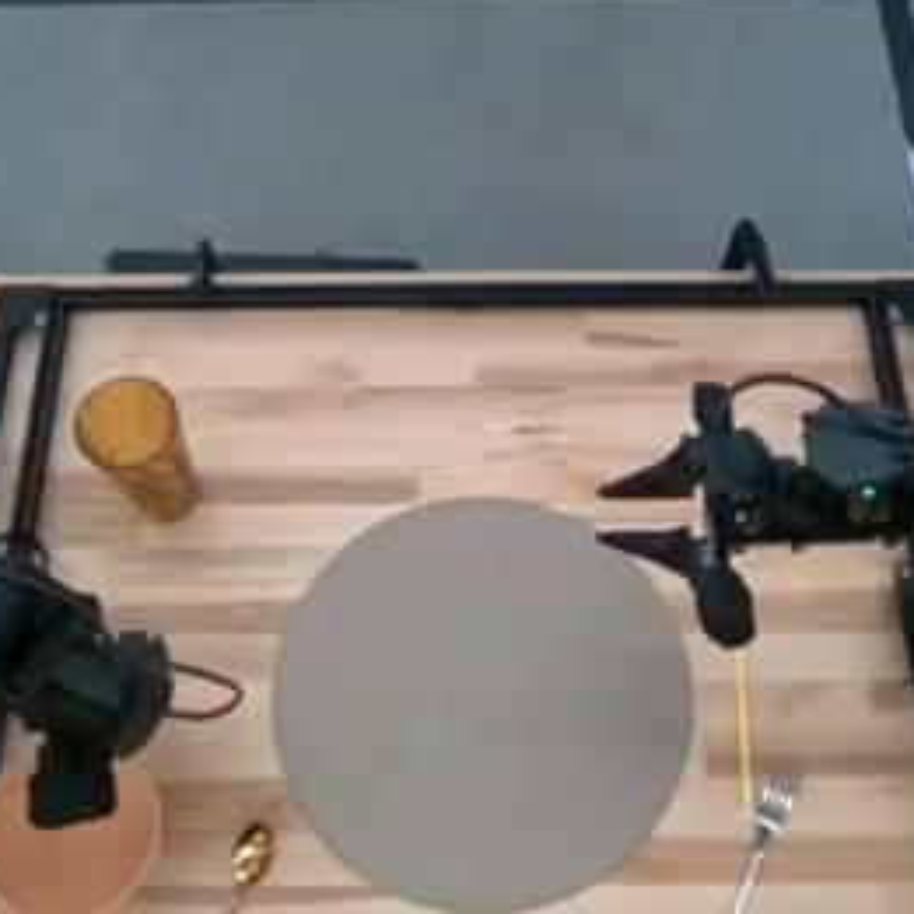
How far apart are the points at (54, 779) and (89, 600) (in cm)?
14.6
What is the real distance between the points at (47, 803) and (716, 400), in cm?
56.9
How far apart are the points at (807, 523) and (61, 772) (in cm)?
56.8
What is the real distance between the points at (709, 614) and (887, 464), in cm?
15.2
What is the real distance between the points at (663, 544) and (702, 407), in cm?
10.6
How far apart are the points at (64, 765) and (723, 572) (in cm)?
50.2
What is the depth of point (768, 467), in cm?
76.8
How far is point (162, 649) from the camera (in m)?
0.863
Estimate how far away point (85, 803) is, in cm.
81.0
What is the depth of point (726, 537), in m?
0.790
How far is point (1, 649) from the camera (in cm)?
70.9
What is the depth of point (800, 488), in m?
0.771
